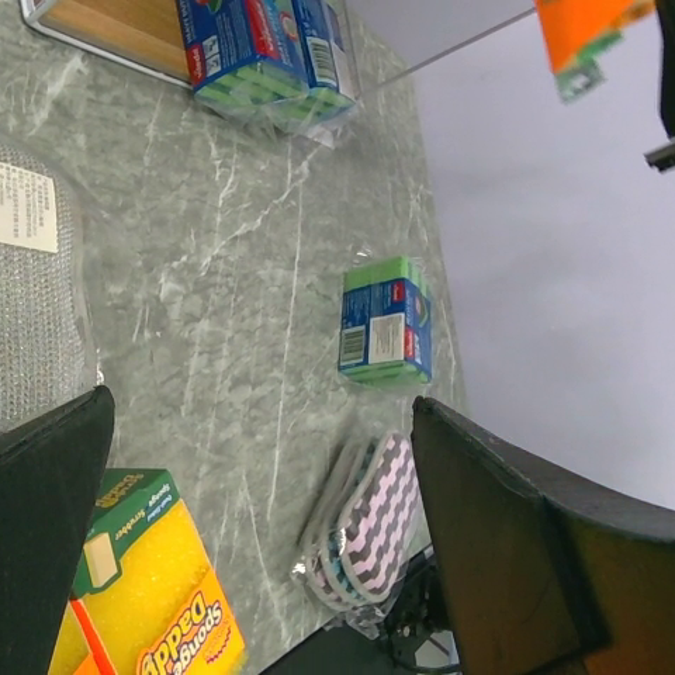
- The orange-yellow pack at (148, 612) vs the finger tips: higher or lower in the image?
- In the image, the orange-yellow pack at (148, 612) appears lower than the finger tips.
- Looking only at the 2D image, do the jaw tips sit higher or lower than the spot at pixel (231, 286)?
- The jaw tips are lower in the 2D image.
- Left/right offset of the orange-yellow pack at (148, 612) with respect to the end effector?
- Roughly 0.058 m left.
